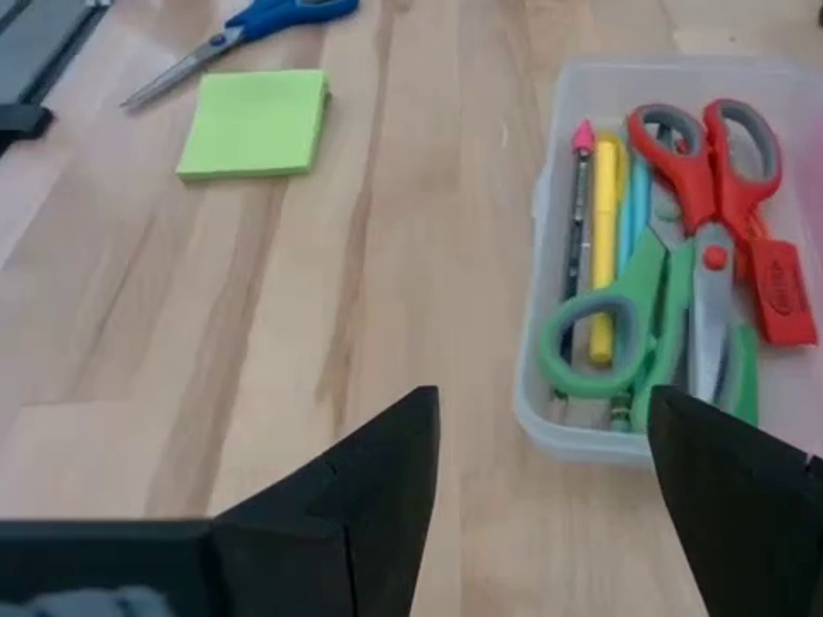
<question>left or right: which way must the orange eraser near (x=786, y=317) shift to be centred horizontally in the frame? Answer in JSON.</question>
<answer>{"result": "left"}</answer>
<question>Is the width of the orange eraser near (x=786, y=317) under 4 centimetres? Answer in JSON.</question>
<answer>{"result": true}</answer>
